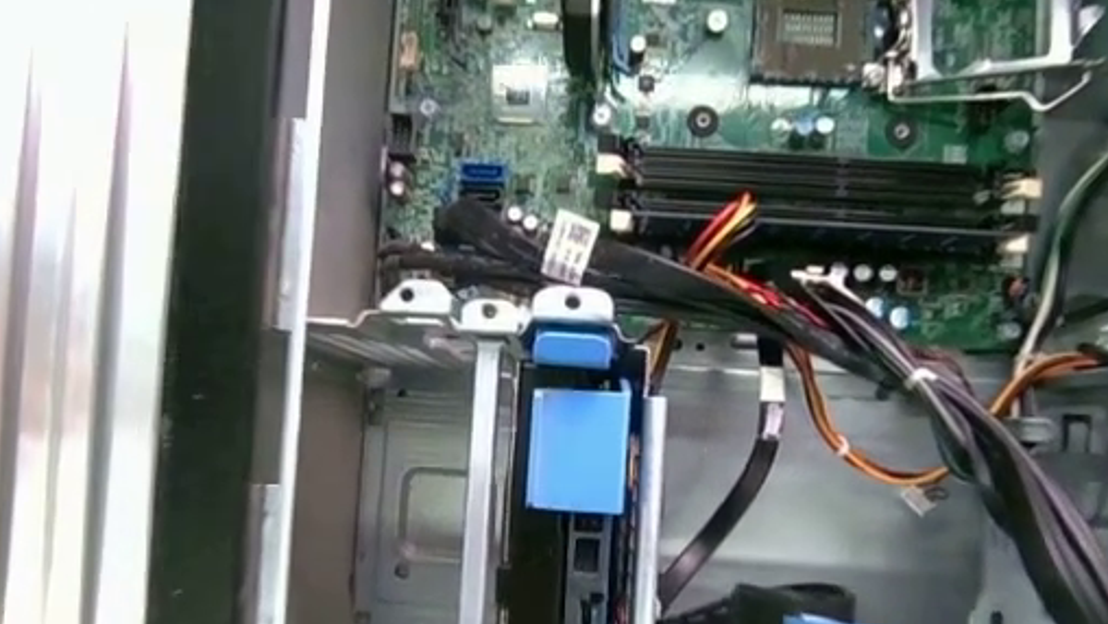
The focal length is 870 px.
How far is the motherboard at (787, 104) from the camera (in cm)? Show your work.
Physical span ≈ 24.4 cm
Endpoints: (392, 91), (1035, 113)
Span in pixels = sqrt((1035 - 392)^2 + (113 - 91)^2) = 643 px
Distance = focal length * physical span / span in pixels = 870 * 24.4 / 643 = 33.0 cm
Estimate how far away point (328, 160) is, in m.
0.27
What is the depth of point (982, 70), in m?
0.31
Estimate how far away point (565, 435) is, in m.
0.19
